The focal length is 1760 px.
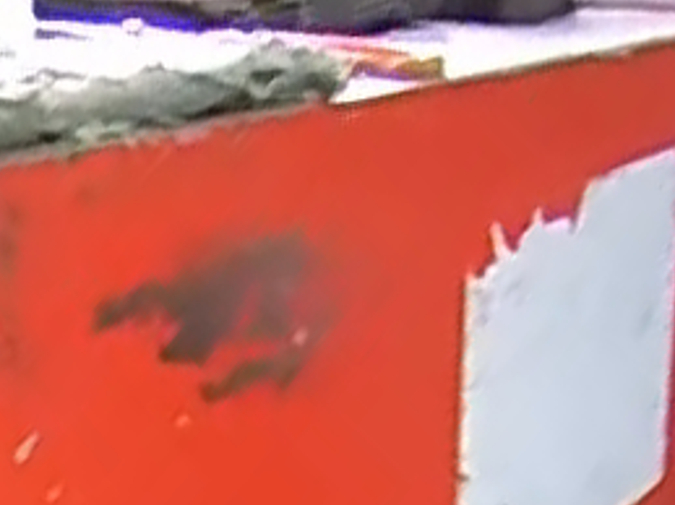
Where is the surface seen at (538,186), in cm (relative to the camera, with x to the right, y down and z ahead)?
(7.8, -2.6, 69.9)

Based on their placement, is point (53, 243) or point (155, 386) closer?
point (53, 243)

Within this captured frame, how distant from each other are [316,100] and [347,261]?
57mm

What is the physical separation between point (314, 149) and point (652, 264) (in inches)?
11.87

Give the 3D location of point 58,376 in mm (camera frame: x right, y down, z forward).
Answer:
(-70, 31, 438)

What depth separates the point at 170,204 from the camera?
1.536ft

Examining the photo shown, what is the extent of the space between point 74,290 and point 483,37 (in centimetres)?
42.1

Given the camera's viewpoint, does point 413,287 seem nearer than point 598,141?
Yes

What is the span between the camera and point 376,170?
0.567m

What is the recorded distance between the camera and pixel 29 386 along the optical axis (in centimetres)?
42.6

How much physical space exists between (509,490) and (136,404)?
1.265ft

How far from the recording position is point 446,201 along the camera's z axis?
2.032 ft

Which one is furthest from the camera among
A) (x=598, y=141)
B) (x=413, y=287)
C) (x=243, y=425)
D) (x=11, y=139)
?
(x=598, y=141)

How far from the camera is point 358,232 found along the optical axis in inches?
22.26

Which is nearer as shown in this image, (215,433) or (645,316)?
(215,433)

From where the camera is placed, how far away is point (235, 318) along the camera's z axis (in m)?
0.508

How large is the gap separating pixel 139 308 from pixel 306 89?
0.344 feet

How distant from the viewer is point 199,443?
0.498 meters

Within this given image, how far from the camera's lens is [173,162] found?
0.466 metres

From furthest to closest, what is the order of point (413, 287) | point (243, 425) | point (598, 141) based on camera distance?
point (598, 141)
point (413, 287)
point (243, 425)

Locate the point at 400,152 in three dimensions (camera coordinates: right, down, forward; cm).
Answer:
(2.0, -3.3, 58.2)

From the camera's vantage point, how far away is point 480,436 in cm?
79.5

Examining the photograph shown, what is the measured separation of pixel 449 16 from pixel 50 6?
0.793 ft
